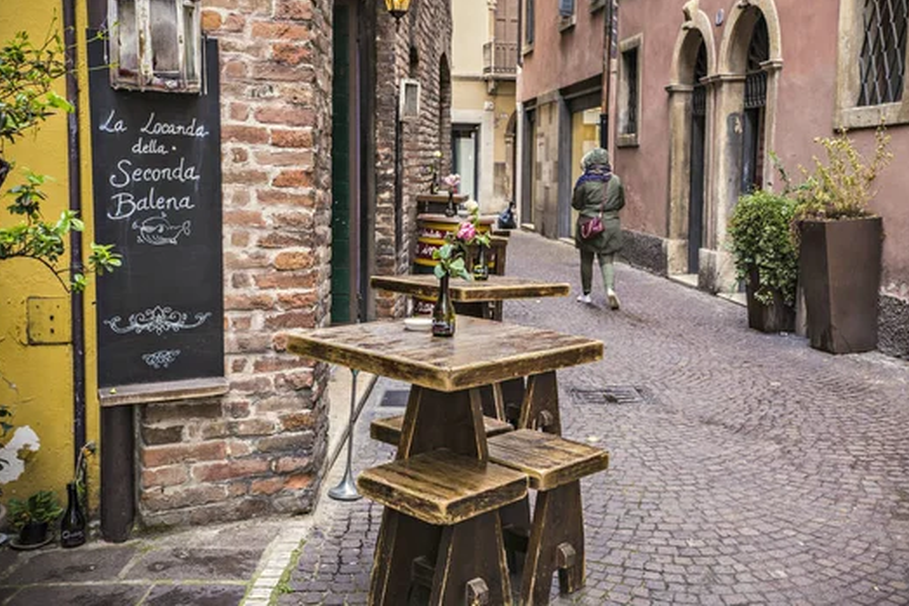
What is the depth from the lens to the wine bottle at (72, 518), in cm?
345.1
